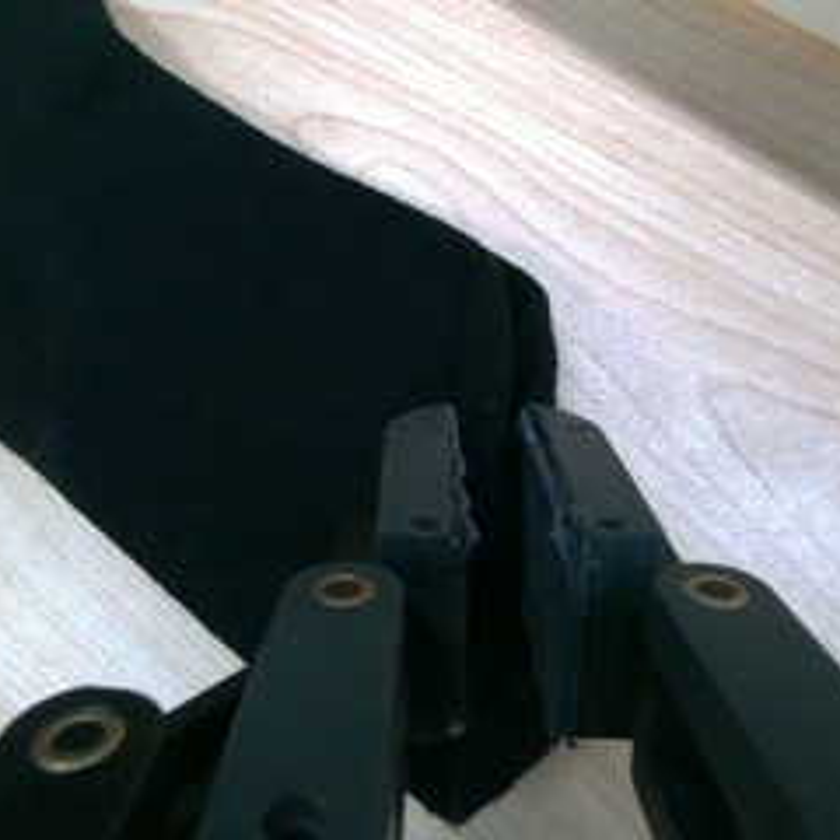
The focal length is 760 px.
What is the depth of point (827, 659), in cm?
6.0
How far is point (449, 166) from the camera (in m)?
0.15
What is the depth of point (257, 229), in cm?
14.6
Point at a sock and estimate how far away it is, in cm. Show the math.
Pixel: (92, 271)
Edge pixels: (60, 485), (274, 145)
Apparent size = sqrt((274 - 60)^2 + (485 - 145)^2) = 402 px
Real size: about 7.8 cm
Depth = focal length * real size / apparent size = 760 * 7.8 / 402 = 14.7 cm
